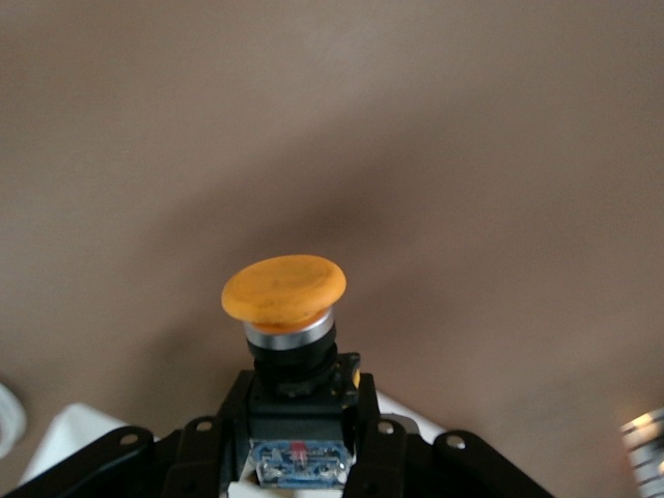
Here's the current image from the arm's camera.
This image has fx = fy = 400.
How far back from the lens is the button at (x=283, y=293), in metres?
0.125 m
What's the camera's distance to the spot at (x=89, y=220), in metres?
0.471 m
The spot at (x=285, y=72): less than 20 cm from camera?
No
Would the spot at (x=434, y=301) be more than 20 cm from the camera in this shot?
Yes
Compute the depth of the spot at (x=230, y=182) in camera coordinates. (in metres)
0.457 m
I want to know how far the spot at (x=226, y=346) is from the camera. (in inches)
21.2 in
